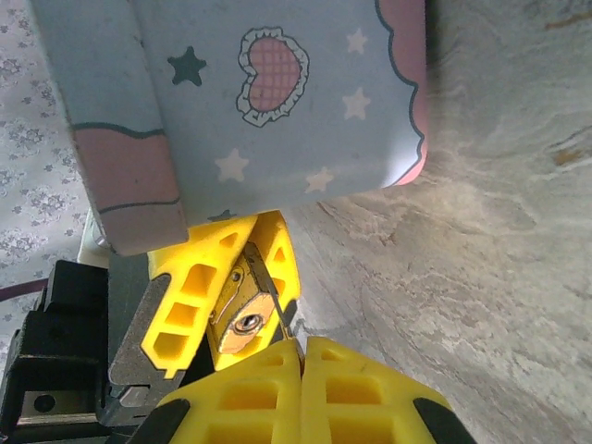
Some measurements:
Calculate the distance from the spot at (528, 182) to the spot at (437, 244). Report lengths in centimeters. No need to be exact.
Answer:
About 4 centimeters, straight-line.
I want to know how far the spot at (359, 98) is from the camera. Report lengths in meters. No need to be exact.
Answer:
It's about 0.08 meters away.
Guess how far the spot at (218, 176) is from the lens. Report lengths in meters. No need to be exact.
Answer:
Maybe 0.08 meters.
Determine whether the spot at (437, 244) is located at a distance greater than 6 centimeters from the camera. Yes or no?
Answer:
yes
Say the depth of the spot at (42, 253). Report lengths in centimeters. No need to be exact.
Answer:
Close to 62 centimeters.
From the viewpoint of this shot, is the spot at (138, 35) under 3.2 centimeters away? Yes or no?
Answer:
no
